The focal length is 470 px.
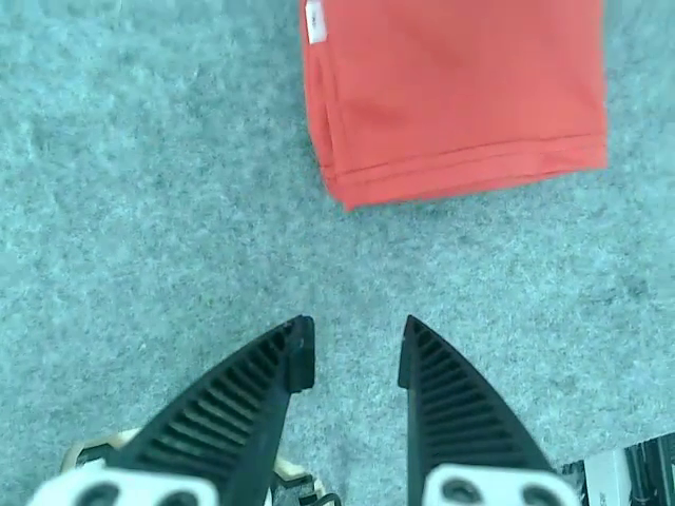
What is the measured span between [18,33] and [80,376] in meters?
0.17

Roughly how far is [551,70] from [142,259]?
21.9 cm

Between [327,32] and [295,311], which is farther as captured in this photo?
[295,311]

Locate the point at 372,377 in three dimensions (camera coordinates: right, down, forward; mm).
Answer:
(14, 70, 266)

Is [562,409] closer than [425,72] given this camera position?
No

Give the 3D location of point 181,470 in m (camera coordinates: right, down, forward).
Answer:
(-0.027, 0.036, 0.079)

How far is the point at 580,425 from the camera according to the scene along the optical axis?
0.29 metres

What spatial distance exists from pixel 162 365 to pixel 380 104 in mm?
170

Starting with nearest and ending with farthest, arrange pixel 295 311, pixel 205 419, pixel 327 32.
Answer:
pixel 205 419 < pixel 327 32 < pixel 295 311

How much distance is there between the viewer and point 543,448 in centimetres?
29.1

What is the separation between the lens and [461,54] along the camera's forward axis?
0.712 ft

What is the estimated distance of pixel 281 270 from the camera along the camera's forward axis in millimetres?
249

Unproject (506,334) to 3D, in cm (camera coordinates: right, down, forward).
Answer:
(9.2, 4.7, 27.5)

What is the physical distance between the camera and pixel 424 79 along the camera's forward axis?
216mm

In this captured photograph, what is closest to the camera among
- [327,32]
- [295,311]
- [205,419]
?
[205,419]

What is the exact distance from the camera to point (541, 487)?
0.07 meters

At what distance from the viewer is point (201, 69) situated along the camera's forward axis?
0.748 feet

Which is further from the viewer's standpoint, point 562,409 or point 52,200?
point 562,409

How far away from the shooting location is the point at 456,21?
8.41 inches

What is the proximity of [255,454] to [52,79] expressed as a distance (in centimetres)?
21.3

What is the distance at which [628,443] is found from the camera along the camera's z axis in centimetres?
29.9

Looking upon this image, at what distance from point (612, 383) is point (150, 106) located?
11.87 inches

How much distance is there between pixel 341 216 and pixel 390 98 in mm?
65
